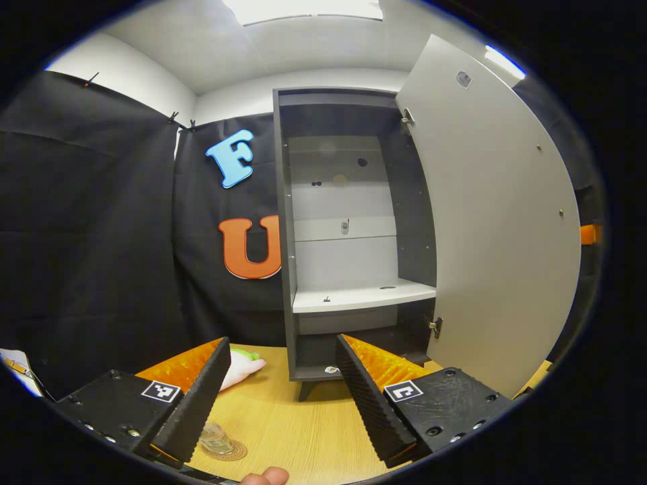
Operator: does the cabinet at pixel (354, 236) exceed 170 cm in distance from the camera
(yes/no)
Robot: No.
Operator: Which one is more in the foreground, pixel (158, 279) or pixel (360, 388)? Reply in plain English.
Robot: Should be pixel (360, 388).
Operator: From the camera's point of view, is pixel (465, 211) or pixel (433, 151) farther away? Reply in plain English.
Robot: That's pixel (433, 151).
Operator: Next: pixel (383, 213) or pixel (419, 269), which is closer to the camera? Reply in plain English.
Robot: The nearer one is pixel (419, 269).
